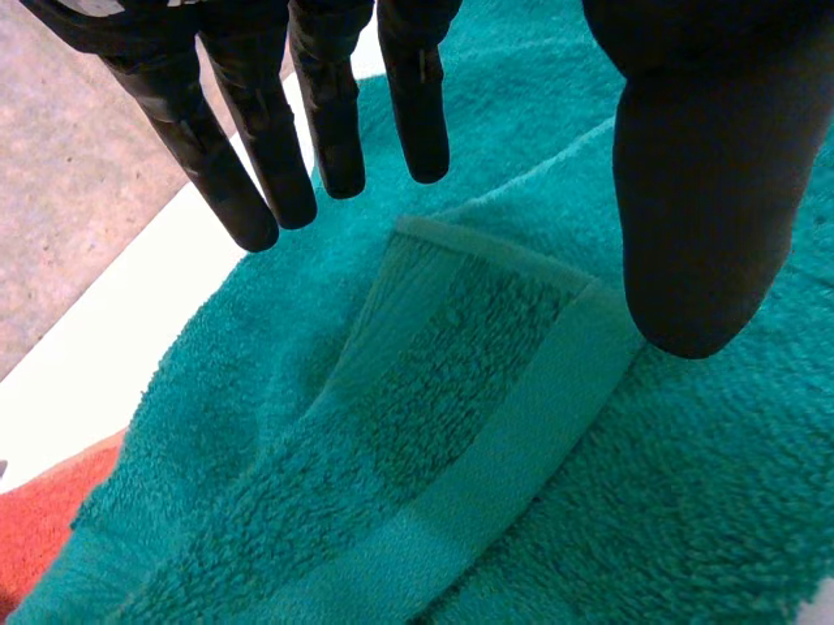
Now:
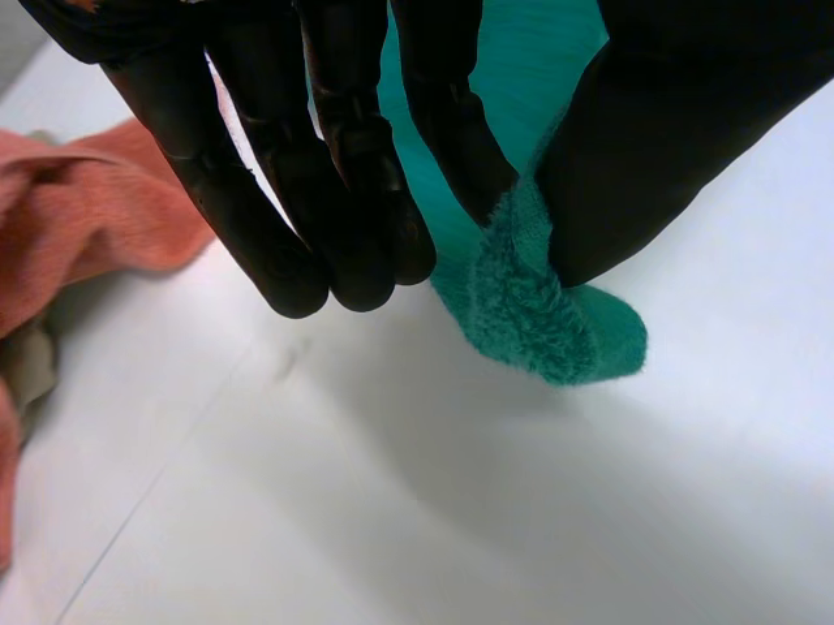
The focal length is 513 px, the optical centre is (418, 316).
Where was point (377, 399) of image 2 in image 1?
out of view
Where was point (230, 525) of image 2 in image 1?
out of view
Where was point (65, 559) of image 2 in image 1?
out of view
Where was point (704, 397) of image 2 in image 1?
out of view
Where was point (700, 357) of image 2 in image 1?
out of view
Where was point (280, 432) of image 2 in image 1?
out of view
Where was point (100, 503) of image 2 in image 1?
out of view
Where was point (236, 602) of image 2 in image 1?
out of view
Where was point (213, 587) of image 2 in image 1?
out of view
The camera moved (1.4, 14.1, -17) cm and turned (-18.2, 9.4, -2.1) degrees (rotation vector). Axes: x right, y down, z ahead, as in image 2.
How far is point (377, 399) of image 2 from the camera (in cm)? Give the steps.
In image 1: out of view, so can't triangulate
Estimated depth ≈ 22.9 cm
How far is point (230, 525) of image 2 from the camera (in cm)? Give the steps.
In image 1: out of view, so can't triangulate
Estimated depth ≈ 23.5 cm
